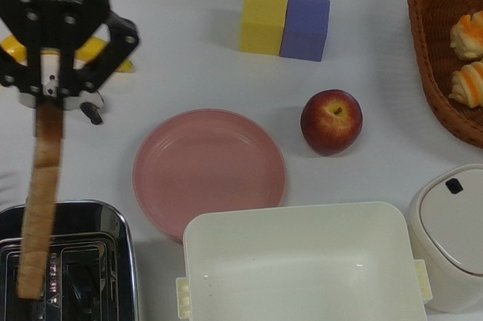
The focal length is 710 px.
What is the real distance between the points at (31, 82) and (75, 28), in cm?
5.6
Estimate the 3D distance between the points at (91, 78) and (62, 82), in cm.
2.1
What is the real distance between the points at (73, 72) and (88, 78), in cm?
1.2
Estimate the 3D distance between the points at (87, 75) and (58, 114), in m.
0.04
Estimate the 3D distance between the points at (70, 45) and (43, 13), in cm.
2.9
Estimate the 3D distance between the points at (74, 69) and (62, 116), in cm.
4.2
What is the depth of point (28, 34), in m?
0.50
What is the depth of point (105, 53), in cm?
52.4
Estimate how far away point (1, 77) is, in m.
0.52
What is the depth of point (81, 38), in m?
0.51
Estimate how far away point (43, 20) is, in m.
0.50
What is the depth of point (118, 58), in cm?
52.6
